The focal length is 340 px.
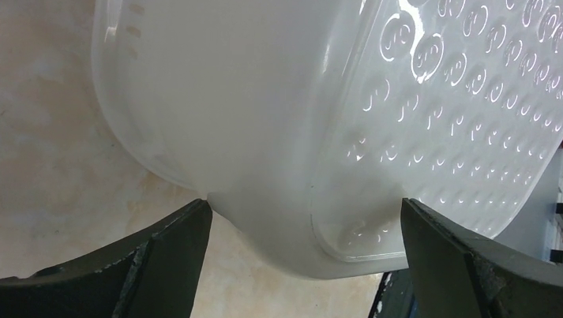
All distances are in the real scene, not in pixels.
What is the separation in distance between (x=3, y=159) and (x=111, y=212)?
62 millimetres

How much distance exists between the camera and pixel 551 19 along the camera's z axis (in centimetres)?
15.6

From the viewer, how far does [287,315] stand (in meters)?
0.298

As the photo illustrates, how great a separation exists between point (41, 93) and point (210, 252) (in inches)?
5.85

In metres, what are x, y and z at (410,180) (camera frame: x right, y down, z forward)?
(0.057, 0.009, 0.147)

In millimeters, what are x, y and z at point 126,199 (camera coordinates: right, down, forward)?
(-101, 27, 229)

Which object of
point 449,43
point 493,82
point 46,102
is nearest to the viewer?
point 449,43

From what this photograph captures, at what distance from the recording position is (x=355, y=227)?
0.139 m

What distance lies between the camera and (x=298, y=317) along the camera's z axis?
30.4cm

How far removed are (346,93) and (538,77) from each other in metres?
0.128

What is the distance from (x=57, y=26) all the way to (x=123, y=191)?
10.7cm

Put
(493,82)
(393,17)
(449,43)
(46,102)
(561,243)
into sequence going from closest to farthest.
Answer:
1. (393,17)
2. (449,43)
3. (493,82)
4. (46,102)
5. (561,243)

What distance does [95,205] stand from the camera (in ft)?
0.718

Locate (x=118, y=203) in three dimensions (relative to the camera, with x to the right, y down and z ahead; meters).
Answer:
(-0.105, 0.029, 0.227)

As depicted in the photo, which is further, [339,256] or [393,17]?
[339,256]

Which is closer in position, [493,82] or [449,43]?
[449,43]

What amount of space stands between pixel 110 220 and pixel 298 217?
0.153m

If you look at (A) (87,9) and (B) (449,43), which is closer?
(B) (449,43)

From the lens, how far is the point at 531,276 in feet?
0.211

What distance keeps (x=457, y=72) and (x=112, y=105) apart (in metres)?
0.198

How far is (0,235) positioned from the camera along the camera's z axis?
192 millimetres

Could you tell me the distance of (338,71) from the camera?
0.105 m

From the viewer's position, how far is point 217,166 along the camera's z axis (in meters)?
0.136
